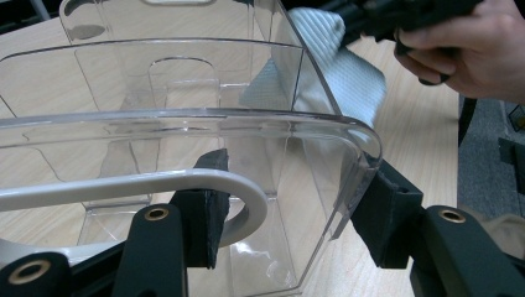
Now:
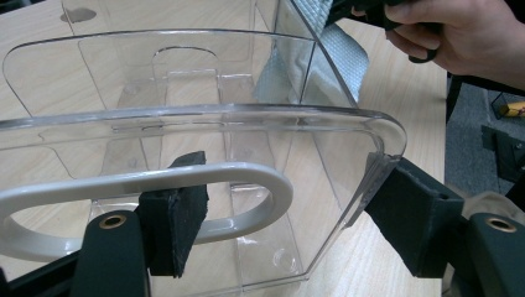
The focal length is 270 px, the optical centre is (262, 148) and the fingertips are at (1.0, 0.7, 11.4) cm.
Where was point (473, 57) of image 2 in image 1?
[492, 82]
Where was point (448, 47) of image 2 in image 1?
[465, 72]
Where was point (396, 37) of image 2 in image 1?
[409, 61]
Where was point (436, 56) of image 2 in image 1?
[449, 79]
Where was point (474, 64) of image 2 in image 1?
[492, 89]
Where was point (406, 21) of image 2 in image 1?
[422, 46]
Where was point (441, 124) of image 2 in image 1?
[453, 143]
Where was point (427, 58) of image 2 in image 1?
[440, 82]
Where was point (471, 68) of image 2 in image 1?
[488, 92]
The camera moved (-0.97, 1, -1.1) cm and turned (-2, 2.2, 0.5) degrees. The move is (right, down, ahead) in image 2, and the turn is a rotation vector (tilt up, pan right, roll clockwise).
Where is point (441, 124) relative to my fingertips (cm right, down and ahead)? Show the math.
Match in image 1: (453, 143)
Lens distortion: small
Corrected for the turn = (453, 143) rotated by (2, -2.2, -0.5) degrees = (438, 132)
Shift in y = 132 - 124 = 8 px, too small to triangulate
Depth: about 29.7 cm
Right of the camera: about 19.9 cm
Down from the camera: about -2.7 cm
From the fingertips = (right, down, depth) - fingertips = (19.9, -2.7, 29.7) - (1.0, 0.7, 11.4) = (18.9, -3.4, 18.3) cm
Would closing now pinch that exact spot? no
